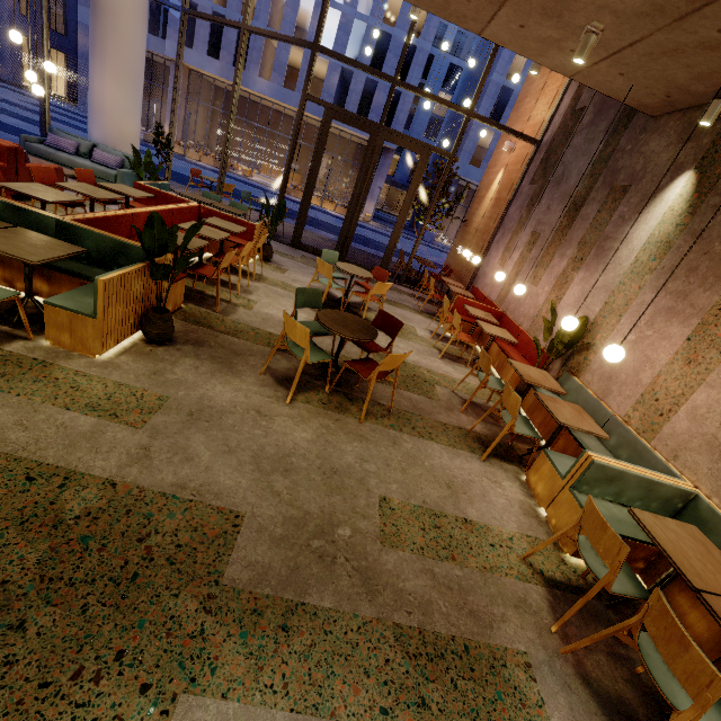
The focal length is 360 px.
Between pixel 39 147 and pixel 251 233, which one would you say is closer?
pixel 251 233

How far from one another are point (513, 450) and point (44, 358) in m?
5.05

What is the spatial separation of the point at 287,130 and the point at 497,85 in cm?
1985

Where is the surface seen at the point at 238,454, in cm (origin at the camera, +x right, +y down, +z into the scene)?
(-101, 78, 297)

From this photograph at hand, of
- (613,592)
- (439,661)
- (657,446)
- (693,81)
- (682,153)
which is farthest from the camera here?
(682,153)

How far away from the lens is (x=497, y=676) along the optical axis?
2154mm

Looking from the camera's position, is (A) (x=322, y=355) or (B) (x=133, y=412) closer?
(B) (x=133, y=412)

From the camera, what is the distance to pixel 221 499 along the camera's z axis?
8.39 feet

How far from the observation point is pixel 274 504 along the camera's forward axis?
105 inches

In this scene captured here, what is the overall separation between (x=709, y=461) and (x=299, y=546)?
3.91 metres

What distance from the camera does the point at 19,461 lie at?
2307 millimetres

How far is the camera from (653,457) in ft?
12.8

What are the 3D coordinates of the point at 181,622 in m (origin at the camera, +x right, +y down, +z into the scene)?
(-0.92, 1.35, 1.86)

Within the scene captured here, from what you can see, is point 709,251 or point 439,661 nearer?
point 439,661

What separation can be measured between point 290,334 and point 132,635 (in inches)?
103

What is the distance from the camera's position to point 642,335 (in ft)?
15.1

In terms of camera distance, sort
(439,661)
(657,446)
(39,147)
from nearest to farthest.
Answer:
1. (439,661)
2. (657,446)
3. (39,147)

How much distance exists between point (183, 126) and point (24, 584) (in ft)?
128

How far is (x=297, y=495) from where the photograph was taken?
9.25 feet

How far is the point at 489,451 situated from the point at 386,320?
6.85 feet

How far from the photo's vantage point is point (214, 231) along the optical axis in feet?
19.3

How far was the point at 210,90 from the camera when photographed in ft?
111

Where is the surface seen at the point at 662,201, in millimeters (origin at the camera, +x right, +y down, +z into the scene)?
(4149, -2187, 4945)
